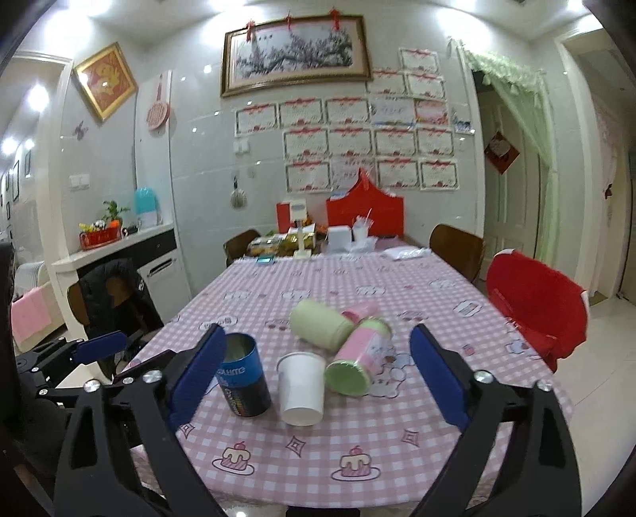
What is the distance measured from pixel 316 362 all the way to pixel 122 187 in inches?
70.34

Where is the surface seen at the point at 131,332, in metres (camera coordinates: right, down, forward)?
(-0.908, 0.356, 0.914)

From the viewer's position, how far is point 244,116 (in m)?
1.31

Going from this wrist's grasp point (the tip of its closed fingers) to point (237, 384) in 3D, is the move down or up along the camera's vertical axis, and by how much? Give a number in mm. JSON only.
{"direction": "down", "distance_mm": 115}

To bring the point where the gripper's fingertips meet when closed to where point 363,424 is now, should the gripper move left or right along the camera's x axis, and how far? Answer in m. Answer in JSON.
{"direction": "right", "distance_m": 0.060}

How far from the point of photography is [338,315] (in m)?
0.43

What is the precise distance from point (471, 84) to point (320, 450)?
1.99m

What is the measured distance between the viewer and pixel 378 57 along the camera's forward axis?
1132 millimetres

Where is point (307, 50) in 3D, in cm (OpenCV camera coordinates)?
(-6.1, -131.8, 113.5)

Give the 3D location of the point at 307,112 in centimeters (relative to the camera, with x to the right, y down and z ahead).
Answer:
(-5.6, -88.3, 128.9)

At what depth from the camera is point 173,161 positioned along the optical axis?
1406mm

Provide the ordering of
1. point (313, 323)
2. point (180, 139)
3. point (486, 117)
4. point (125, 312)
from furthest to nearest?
point (486, 117), point (180, 139), point (125, 312), point (313, 323)

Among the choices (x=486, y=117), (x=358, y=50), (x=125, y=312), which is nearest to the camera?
(x=125, y=312)

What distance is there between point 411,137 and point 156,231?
170.7cm

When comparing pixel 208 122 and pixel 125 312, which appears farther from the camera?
pixel 208 122

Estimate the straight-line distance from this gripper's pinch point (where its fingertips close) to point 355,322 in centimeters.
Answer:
33.0

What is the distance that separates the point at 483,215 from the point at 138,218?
2.37 meters

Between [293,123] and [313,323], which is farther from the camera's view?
[293,123]

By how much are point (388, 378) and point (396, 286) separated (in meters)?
0.36

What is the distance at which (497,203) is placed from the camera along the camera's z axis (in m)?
1.90

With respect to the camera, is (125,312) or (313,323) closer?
(313,323)

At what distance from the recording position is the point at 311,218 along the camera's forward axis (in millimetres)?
1478

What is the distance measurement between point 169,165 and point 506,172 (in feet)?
9.30

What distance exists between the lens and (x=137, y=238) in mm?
1154

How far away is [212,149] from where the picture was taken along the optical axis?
1.38 metres

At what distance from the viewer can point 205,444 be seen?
0.759 feet

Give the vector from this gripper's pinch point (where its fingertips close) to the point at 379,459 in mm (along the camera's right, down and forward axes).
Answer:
(73, 199, 82)
